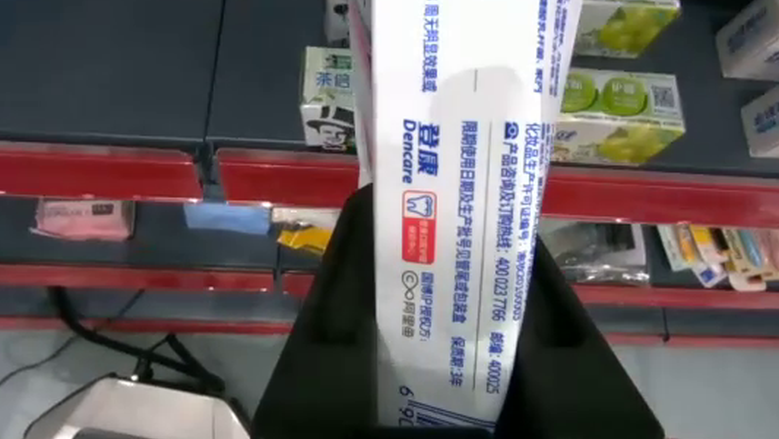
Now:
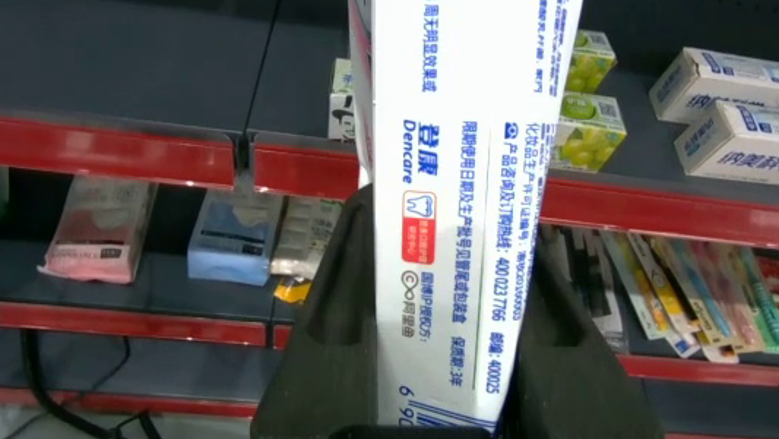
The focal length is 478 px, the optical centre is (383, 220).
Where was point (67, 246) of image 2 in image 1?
[57, 204]
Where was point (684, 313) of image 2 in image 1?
[714, 243]
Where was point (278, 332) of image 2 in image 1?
[286, 279]
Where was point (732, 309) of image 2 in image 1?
[768, 234]
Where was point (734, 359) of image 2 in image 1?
[761, 286]
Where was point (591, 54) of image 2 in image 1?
[647, 5]
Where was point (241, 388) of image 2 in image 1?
[260, 310]
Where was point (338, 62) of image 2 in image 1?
[309, 52]
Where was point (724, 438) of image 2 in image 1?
[735, 340]
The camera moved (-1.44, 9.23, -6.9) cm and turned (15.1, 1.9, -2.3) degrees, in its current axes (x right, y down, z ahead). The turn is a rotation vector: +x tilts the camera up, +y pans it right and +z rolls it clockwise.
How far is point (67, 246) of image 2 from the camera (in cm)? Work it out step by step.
Match in image 1: (57, 204)
Lens distortion: small
Corrected for the turn = (57, 204) rotated by (-15.1, -1.9, 2.3) degrees = (24, 319)
Shift in y = 319 − 246 = 73 px
Pixels from centre = 319 − 220 = 99 px
Depth = (focal length × move down − pixels from centre × move ahead) / shift = (478 × 9.23 − 99 × (-6.9)) / 73 = (4411.94 − (-683.1)) / 73 = 5095.04 / 73 = 69.8 cm
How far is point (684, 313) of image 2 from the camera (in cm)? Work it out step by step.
Match in image 1: (714, 243)
Lens distortion: small
Corrected for the turn = (714, 243) rotated by (-15.1, -1.9, 2.3) degrees = (704, 386)
Shift in y = 386 − 313 = 73 px
Pixels from centre = 386 − 220 = 166 px
Depth = (focal length × move down − pixels from centre × move ahead) / shift = (478 × 9.23 − 166 × (-6.9)) / 73 = (4411.94 − (-1145.4)) / 73 = 5557.34 / 73 = 76.1 cm
